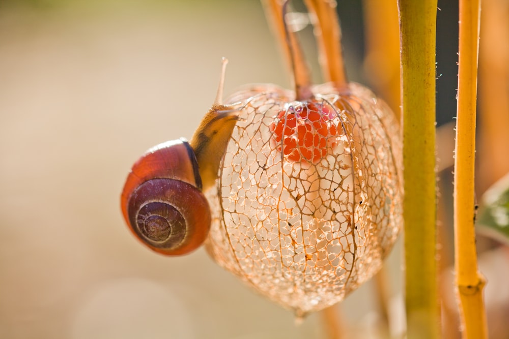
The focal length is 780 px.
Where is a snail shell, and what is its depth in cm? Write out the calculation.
Location: (167, 199)
Opposite edges: (161, 144), (173, 254)
Apparent size = sqrt((173 - 161)^2 + (254 - 144)^2) = 111 px
Real size: about 2.1 cm
Distance from the camera = focal length * real size / apparent size = 780 * 2.1 / 111 = 14.8 cm
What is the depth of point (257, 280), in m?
0.150
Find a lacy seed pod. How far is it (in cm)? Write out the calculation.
Location: (307, 193)
Opposite edges: (279, 303), (336, 89)
Apparent size = sqrt((336 - 279)^2 + (303 - 89)^2) = 221 px
Real size: about 4.2 cm
Distance from the camera = focal length * real size / apparent size = 780 * 4.2 / 221 = 14.8 cm
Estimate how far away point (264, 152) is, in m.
0.147
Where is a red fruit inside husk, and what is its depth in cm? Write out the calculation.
Location: (306, 131)
Opposite edges: (277, 144), (337, 116)
Apparent size = sqrt((337 - 277)^2 + (144 - 116)^2) = 66 px
Real size: about 1.2 cm
Distance from the camera = focal length * real size / apparent size = 780 * 1.2 / 66 = 14.2 cm
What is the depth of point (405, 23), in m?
0.120
